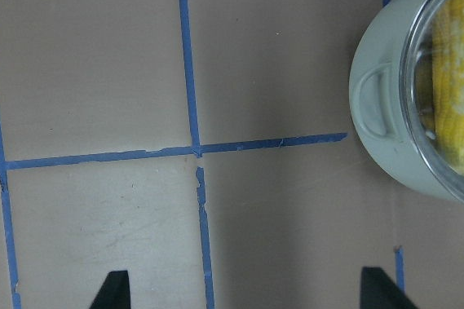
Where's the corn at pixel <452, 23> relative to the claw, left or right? Right
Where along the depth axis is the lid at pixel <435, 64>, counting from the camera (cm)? Approximately 38.8 centimetres
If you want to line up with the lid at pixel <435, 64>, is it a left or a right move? Right
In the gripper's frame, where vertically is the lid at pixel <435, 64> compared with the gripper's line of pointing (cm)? Up by 11.4 centimetres
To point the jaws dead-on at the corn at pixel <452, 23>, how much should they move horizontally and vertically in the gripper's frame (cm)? Right by 22.2 centimetres, then up by 15.2 centimetres
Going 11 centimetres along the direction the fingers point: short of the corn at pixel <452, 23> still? Yes
